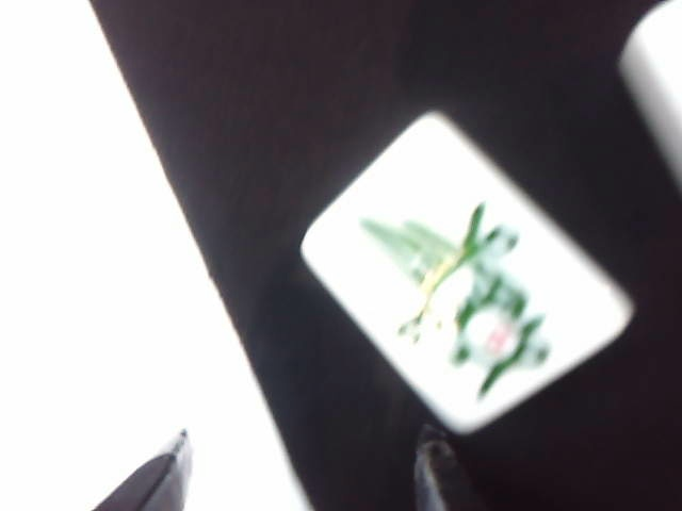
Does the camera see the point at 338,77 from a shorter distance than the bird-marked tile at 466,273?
no

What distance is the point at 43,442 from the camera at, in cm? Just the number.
15.5

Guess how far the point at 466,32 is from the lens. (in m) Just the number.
0.089

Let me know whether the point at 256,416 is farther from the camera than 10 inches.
no

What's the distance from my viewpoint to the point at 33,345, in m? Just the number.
0.151

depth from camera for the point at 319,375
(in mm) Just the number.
109

